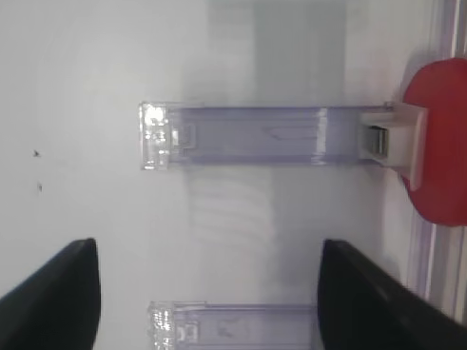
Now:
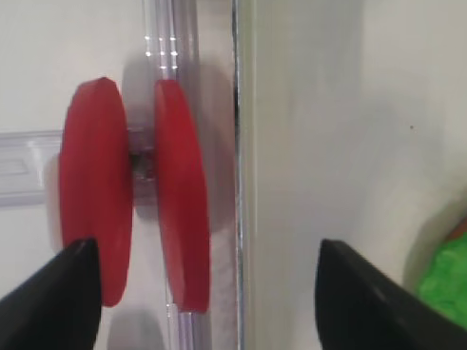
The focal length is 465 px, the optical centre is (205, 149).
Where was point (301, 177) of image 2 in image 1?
out of view
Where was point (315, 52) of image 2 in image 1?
out of view
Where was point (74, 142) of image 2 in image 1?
out of view
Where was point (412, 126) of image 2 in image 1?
out of view
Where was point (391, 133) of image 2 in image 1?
out of view
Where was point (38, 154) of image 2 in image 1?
[329, 123]
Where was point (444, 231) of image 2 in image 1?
out of view
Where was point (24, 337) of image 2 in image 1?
on the gripper
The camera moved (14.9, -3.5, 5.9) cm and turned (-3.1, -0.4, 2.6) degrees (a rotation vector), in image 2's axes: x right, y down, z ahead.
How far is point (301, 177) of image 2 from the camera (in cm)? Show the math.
Same point in image 1: out of view, so can't triangulate
Depth by eye ≈ 21.9 cm
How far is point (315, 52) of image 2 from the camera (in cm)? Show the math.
Same point in image 1: out of view, so can't triangulate
Depth by eye ≈ 20.3 cm
